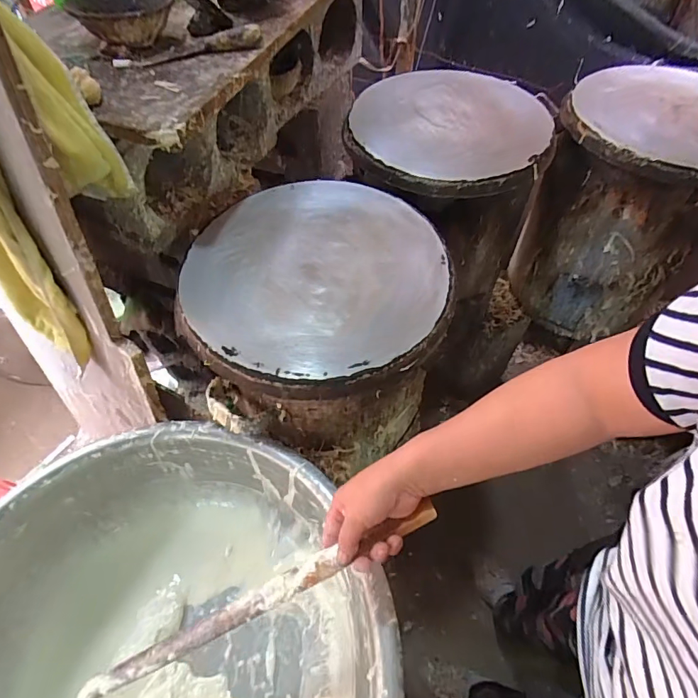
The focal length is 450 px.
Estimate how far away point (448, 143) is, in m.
0.828
